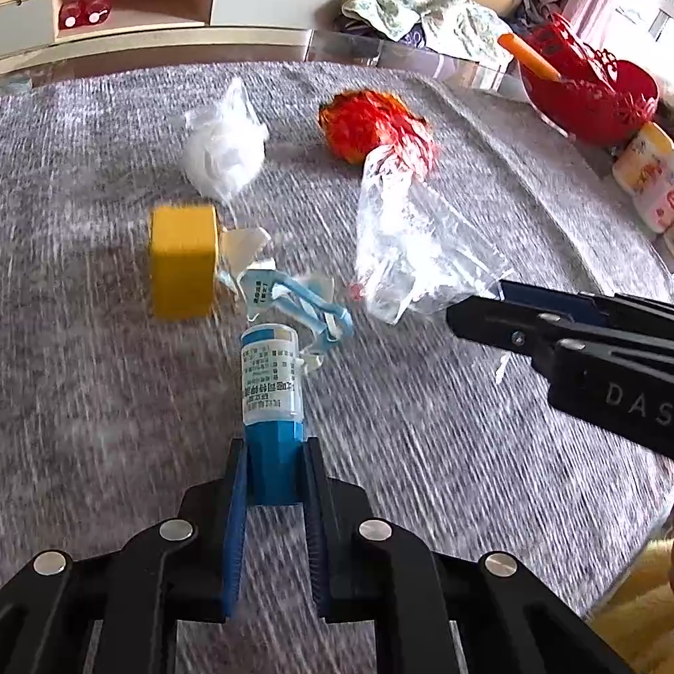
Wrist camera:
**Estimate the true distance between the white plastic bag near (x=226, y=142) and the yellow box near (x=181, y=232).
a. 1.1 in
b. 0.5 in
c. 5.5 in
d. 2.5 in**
d

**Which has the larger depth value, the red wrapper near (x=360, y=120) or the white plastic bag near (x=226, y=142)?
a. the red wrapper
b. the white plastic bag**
a

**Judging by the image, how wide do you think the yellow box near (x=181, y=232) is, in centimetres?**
2.0 cm.

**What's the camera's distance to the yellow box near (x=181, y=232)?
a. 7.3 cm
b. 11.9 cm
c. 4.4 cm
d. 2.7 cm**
b

